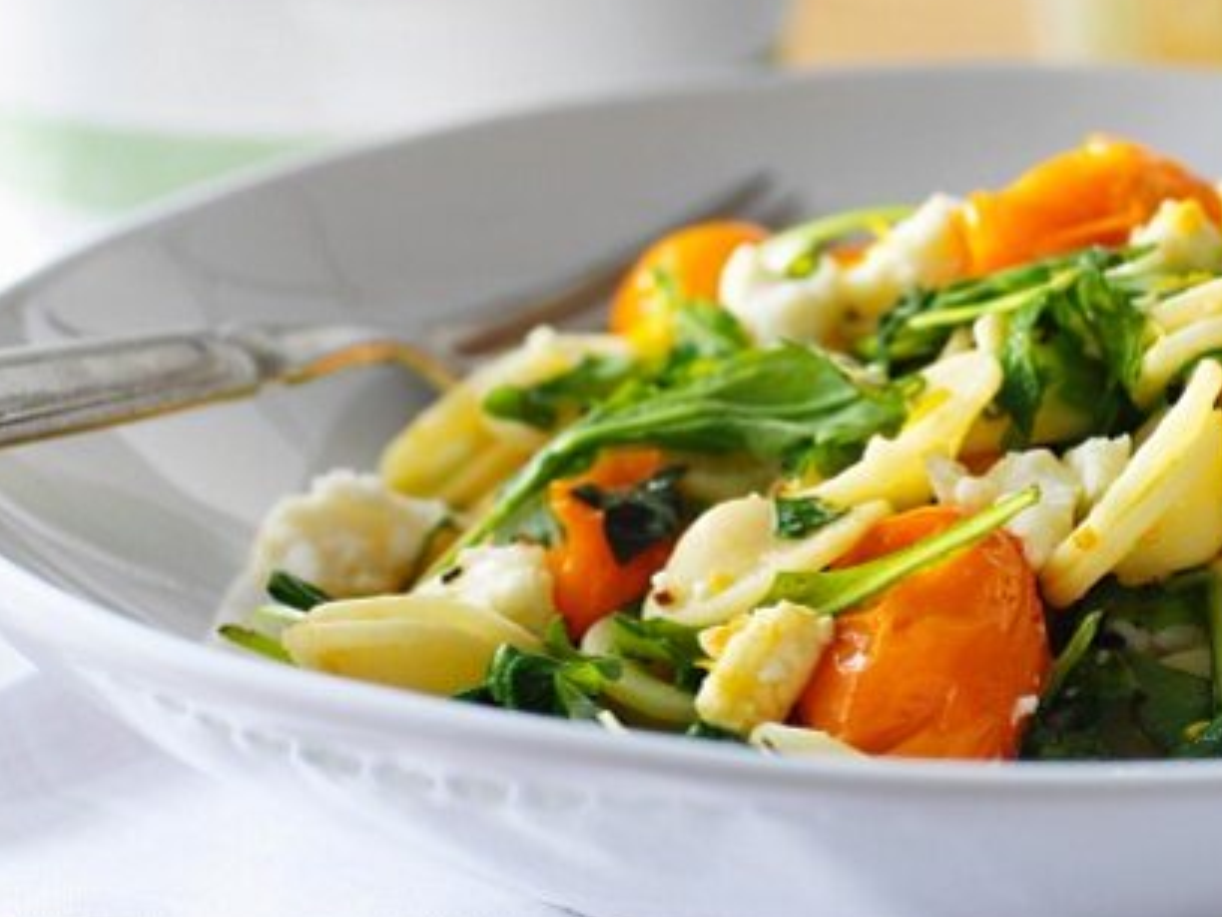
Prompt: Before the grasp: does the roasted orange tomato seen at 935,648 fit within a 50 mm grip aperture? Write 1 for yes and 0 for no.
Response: 1

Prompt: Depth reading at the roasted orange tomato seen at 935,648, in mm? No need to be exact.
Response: 665 mm

